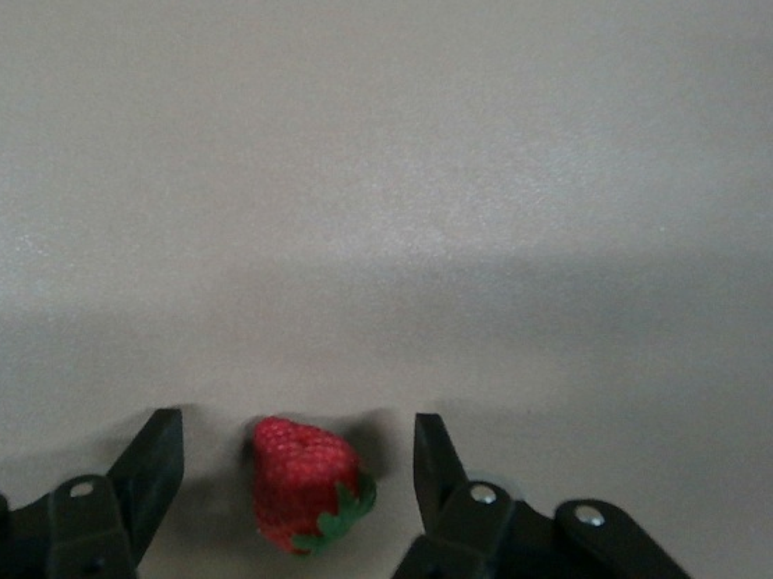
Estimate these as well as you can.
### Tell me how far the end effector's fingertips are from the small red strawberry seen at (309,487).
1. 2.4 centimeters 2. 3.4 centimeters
2. 3.4 centimeters

